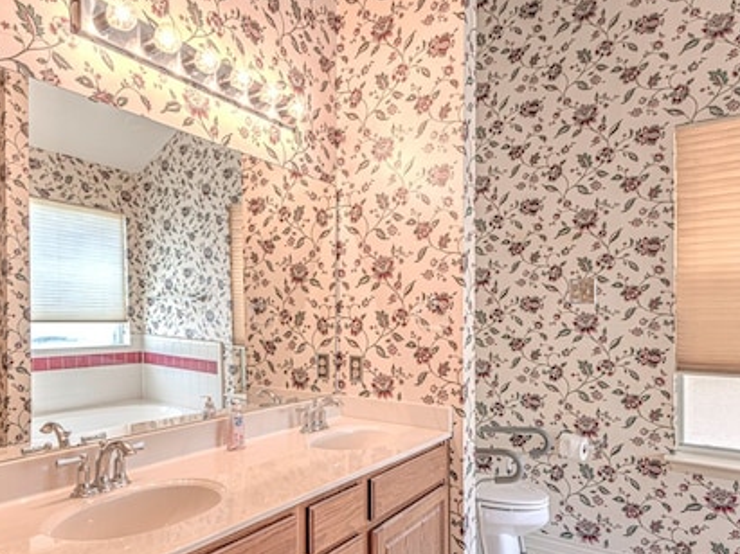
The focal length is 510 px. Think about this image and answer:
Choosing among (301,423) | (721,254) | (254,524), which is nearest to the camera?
(254,524)

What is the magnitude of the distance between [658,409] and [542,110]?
166 centimetres

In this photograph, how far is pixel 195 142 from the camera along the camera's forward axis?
69.6 inches

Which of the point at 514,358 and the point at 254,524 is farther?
the point at 514,358

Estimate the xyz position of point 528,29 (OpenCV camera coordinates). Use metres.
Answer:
(0.86, -1.36, 3.04)

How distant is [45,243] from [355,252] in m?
1.35

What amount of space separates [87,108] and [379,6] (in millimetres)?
1510

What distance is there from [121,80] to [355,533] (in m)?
1.56

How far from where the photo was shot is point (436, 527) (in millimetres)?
1971

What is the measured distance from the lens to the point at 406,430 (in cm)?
211

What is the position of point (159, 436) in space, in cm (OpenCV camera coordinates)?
(-66, 50, 151)

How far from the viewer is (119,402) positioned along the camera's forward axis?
148cm

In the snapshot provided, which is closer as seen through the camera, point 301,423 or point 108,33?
point 108,33

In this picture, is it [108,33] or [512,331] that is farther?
[512,331]

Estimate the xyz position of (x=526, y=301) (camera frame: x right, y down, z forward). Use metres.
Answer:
(0.86, 0.15, 2.93)

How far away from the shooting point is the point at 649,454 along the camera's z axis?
2.59 meters

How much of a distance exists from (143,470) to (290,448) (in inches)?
21.2

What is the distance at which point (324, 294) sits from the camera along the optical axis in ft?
7.82

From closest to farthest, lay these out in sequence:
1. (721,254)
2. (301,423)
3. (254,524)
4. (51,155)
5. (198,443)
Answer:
1. (254,524)
2. (51,155)
3. (198,443)
4. (301,423)
5. (721,254)

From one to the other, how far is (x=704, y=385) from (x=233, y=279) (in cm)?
230

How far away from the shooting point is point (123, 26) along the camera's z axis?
1493 millimetres

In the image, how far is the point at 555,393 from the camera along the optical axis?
2.82m

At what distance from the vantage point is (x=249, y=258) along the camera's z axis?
2037mm
